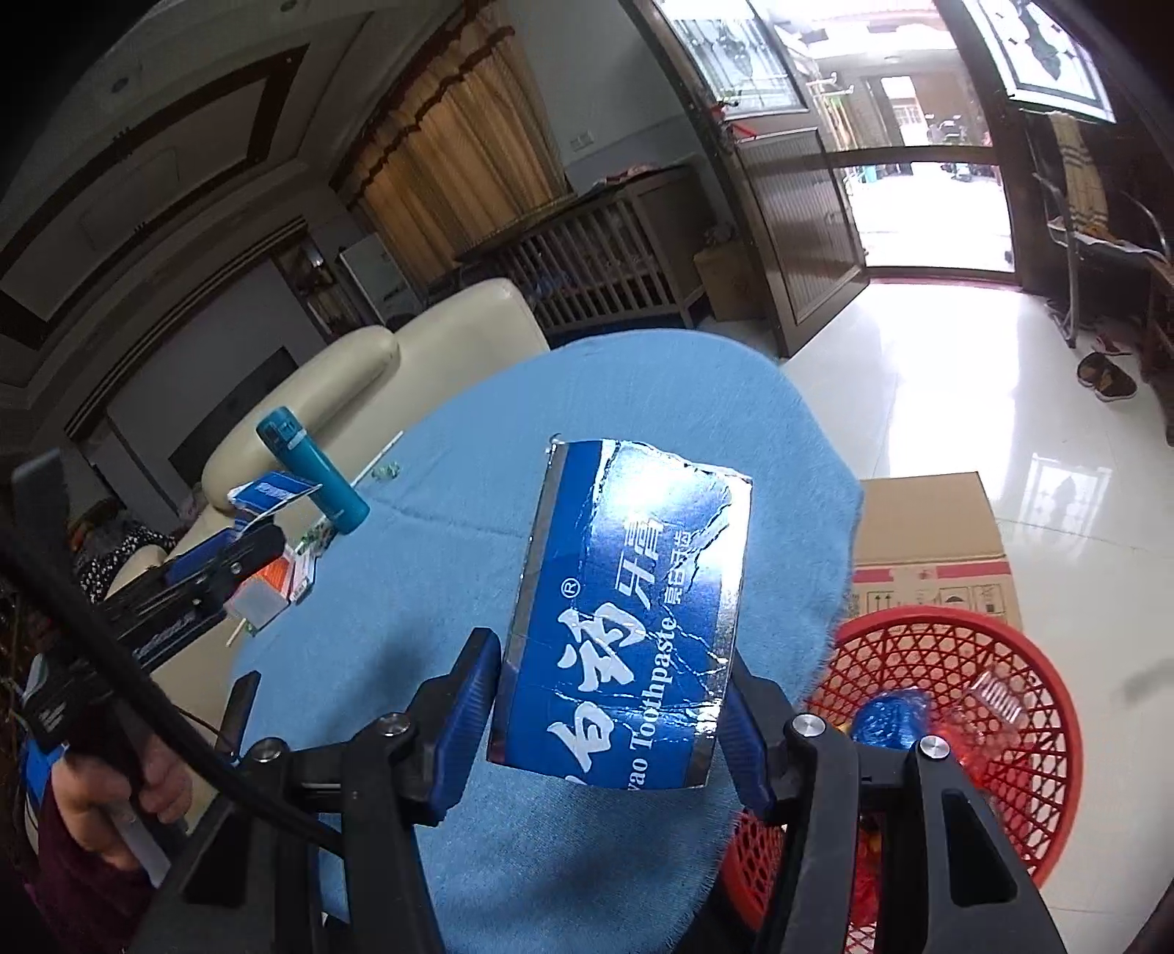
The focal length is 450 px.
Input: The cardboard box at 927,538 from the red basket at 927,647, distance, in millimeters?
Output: 214
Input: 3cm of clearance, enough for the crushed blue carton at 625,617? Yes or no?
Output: No
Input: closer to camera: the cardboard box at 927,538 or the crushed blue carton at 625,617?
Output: crushed blue carton
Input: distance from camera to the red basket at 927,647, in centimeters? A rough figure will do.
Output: 25
